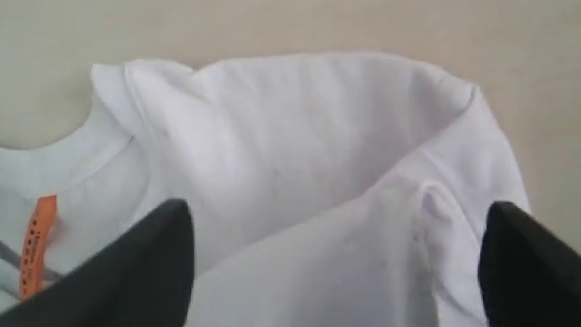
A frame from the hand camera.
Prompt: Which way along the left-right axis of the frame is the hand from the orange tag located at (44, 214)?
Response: right

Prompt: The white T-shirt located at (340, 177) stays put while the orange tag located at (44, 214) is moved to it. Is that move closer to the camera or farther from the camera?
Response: closer

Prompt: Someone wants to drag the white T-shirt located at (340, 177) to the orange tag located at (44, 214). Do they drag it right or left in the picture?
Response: left

